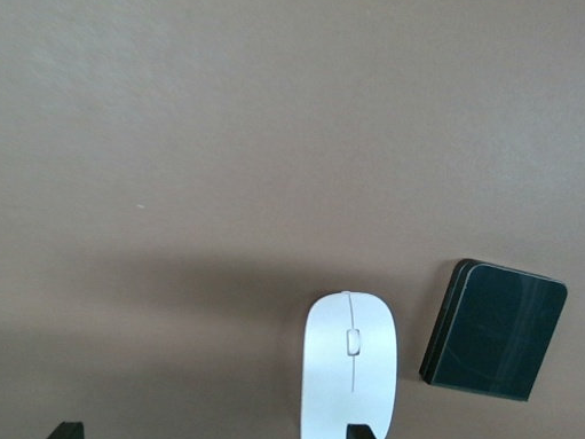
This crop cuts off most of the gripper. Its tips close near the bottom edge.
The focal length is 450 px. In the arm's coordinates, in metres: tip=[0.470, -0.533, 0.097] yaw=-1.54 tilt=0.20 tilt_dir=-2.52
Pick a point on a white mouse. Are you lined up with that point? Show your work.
White mouse: pixel (348, 375)
Going straight down, the gripper lands at: (205, 320)
Gap right in the picture ~ 0.089 m
Gap up in the picture ~ -0.039 m
Picture right, in the arm's axes = (cos(yaw), sin(yaw)) = (cos(-1.54), sin(-1.54)) = (0.031, -1.000)
Picture up, in the arm's axes = (-sin(yaw), cos(yaw)) = (1.000, 0.031)
Move = gap right * picture right + gap up * picture up = 0.089 * (0.031, -1.000) + (-0.039) * (1.000, 0.031) = (-0.036, -0.090) m
New position = tip + move = (0.470, -0.533) + (-0.036, -0.090) = (0.434, -0.623) m
Length of the move = sqrt((-0.036)**2 + (-0.090)**2) = 0.097 m
Lined up (within 0.02 m)? 0.097 >= 0.02, so no
